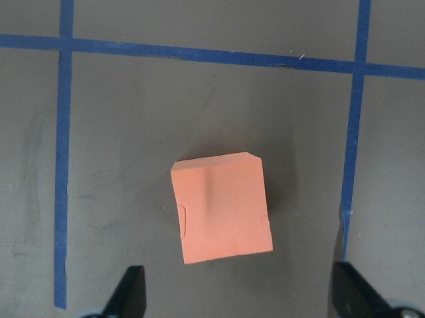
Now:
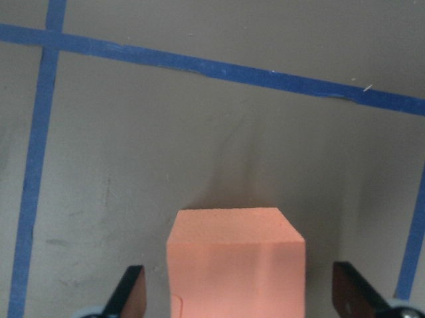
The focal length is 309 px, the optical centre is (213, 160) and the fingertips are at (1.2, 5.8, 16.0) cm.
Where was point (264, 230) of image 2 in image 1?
[236, 159]
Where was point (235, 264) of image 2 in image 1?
[218, 179]
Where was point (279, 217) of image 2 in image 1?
[247, 154]
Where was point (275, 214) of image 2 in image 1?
[244, 154]
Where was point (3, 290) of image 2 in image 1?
[49, 239]
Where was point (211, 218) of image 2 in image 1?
[199, 161]
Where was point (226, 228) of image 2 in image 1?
[210, 163]
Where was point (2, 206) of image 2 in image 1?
[42, 173]
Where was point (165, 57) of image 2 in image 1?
[152, 49]
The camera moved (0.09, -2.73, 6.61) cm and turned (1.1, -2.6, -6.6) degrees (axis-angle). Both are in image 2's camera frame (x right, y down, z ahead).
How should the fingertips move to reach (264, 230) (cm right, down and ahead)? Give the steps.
Match in image 1: (236, 159)
Lens distortion: small
With the camera's turn undone = (236, 159) rotated by (-1.1, 2.6, 6.6) degrees = (250, 168)
Parallax in y = 168 - 230 = -62 px
Pixels from centre = 168 - 160 = 8 px
Depth = (focal length × move down - pixels from centre × move ahead) / parallax = (309 × (-2.73) - 8 × 6.61) / (-62) = (-843.57 - 52.88) / (-62) = -896.45 / (-62) = 14.5 cm
Right of the camera = (x - centre x) × depth / focal length = (264 - 213) × 14.5 / 309 = 2.4 cm
Down from the camera = (y - centre y) × depth / focal length = (230 - 160) × 14.5 / 309 = 3.3 cm
Offset = (right, down, depth) - fingertips = (2.4, 3.3, 14.5) - (1.2, 5.8, 16.0) = (1.2, -2.5, -1.5) cm
If I closed now, would that point be between the fingertips? no
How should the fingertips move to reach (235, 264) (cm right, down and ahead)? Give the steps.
Match in image 1: (218, 179)
Lens distortion: small
With the camera's turn undone = (218, 179) rotated by (-1.1, 2.6, 6.6) degrees = (229, 186)
Parallax in y = 186 - 264 = -78 px
Pixels from centre = 186 - 160 = 26 px
Depth = (focal length × move down - pixels from centre × move ahead) / parallax = (309 × (-2.73) - 26 × 6.61) / (-78) = (-843.57 - 171.86) / (-78) = -1015.43 / (-78) = 13.0 cm
Right of the camera = (x - centre x) × depth / focal length = (235 - 213) × 13.0 / 309 = 0.9 cm
Down from the camera = (y - centre y) × depth / focal length = (264 - 160) × 13.0 / 309 = 4.4 cm
Offset = (right, down, depth) - fingertips = (0.9, 4.4, 13.0) - (1.2, 5.8, 16.0) = (-0.3, -1.4, -3.0) cm
If I closed now, would that point be between the fingertips? maybe
